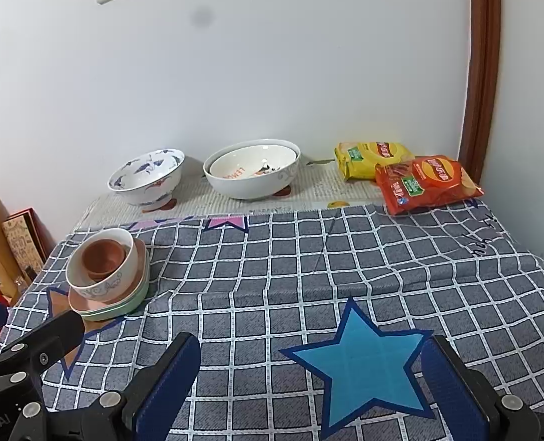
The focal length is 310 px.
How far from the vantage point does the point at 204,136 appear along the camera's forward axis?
689 mm

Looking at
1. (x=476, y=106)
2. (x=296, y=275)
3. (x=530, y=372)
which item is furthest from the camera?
(x=476, y=106)

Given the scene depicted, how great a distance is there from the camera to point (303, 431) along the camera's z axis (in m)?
0.242

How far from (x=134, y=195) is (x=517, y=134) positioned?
80.6 cm

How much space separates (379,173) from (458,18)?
45.5cm

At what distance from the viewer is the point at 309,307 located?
0.365m

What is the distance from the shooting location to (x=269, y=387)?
0.285 m

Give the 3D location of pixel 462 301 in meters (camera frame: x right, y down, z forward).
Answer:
(0.244, 0.101, 0.331)

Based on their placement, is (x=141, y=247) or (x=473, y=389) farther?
(x=141, y=247)

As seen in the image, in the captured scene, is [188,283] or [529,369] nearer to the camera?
[529,369]

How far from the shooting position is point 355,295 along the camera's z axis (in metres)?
0.361

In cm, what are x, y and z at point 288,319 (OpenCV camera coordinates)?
(1.9, 11.9, 35.8)

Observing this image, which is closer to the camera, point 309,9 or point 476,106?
point 309,9

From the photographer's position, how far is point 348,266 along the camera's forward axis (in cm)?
42.2

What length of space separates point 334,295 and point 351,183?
31.1 centimetres

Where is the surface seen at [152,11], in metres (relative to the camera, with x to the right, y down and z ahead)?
(-0.274, -0.458, 0.521)

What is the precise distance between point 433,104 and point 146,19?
68.8 centimetres

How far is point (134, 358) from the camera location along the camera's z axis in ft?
1.071

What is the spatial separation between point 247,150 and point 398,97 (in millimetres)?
367

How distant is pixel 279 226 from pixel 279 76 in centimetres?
34.1

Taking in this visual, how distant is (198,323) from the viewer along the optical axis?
367 millimetres

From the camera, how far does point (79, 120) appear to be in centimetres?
64.3

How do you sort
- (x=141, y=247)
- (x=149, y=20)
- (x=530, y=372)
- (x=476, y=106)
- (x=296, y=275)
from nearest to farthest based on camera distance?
(x=530, y=372), (x=296, y=275), (x=141, y=247), (x=149, y=20), (x=476, y=106)
